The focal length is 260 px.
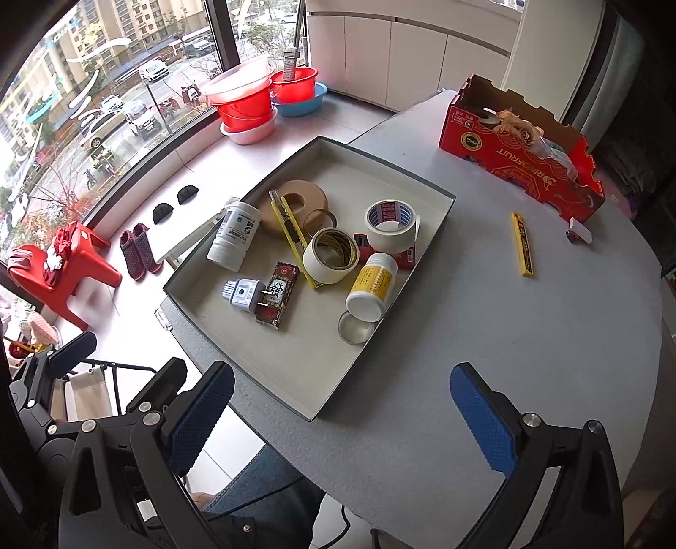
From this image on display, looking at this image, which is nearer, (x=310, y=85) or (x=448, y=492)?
(x=448, y=492)

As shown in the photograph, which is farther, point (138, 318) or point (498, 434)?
point (138, 318)

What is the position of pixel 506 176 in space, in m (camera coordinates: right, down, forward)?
(0.266, -0.181, 0.329)

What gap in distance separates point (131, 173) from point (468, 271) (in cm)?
155.5

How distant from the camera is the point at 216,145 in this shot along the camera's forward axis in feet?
4.017

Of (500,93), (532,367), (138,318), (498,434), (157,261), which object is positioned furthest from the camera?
(138,318)

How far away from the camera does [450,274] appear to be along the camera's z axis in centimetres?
27.5

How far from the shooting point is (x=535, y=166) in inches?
10.92

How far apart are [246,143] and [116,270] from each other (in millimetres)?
944

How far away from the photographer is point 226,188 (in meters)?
1.067

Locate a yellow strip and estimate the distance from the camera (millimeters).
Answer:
[522, 244], 280 millimeters

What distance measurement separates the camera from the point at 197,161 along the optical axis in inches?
46.36

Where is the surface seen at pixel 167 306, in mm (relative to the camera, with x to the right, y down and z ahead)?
(-209, 21, 265)

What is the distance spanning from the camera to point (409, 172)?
0.289 meters

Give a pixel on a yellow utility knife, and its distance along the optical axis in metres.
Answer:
(291,232), 0.265 metres

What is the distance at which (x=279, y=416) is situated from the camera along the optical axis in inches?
8.72

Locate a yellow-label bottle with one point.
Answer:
(372, 284)

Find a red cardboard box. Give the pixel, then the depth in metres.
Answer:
[519, 148], 0.272 metres

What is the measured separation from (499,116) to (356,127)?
100.6cm

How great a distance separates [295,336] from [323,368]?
4.1 centimetres

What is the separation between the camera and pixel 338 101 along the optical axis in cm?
133.8

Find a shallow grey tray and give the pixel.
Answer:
[296,391]

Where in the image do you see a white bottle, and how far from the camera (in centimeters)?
(233, 235), 24.5 centimeters
